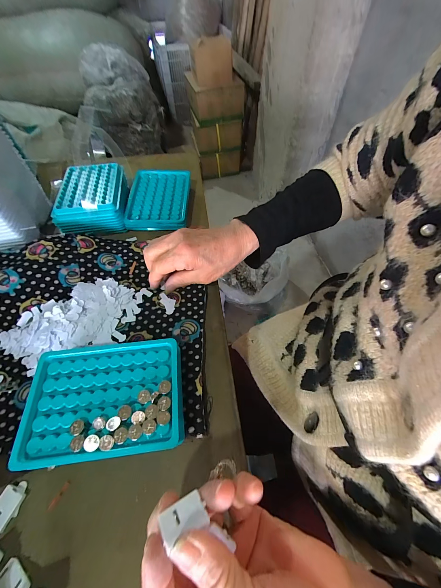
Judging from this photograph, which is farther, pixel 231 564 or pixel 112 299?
pixel 112 299

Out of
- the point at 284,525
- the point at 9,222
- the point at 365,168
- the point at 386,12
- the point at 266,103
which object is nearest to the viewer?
the point at 284,525

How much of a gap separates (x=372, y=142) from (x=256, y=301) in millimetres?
771

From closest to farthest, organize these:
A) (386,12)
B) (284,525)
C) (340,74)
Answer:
(284,525) → (386,12) → (340,74)

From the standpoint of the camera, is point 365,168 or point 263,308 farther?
point 263,308

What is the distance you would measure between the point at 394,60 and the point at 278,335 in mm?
955

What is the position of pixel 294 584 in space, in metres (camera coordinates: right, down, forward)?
(0.040, 0.156, 0.132)

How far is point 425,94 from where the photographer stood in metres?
0.172

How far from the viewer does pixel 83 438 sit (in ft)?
0.654

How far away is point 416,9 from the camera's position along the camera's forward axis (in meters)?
0.672

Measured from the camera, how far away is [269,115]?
1251 mm

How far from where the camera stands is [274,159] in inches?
52.87

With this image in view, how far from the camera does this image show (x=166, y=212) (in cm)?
39.4

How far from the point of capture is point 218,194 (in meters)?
1.647

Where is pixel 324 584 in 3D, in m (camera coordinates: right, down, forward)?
(0.058, 0.160, 0.135)

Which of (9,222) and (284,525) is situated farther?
(9,222)

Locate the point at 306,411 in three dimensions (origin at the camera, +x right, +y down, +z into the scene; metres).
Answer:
(0.093, 0.128, 0.268)

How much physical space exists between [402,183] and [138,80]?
70.82 inches

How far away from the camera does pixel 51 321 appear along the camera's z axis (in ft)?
0.930

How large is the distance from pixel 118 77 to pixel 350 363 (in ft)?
5.916

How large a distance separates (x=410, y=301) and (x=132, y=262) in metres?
0.309

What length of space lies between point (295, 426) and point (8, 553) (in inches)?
10.40

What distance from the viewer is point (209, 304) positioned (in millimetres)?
317
